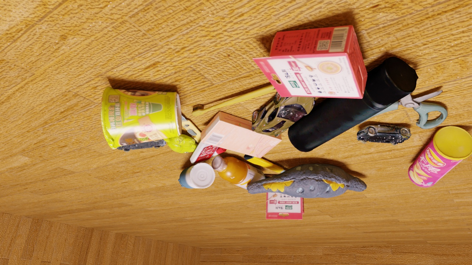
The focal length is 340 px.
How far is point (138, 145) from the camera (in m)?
0.776
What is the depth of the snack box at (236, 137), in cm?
72.7
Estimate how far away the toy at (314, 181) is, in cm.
90.4
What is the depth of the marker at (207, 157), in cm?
88.7
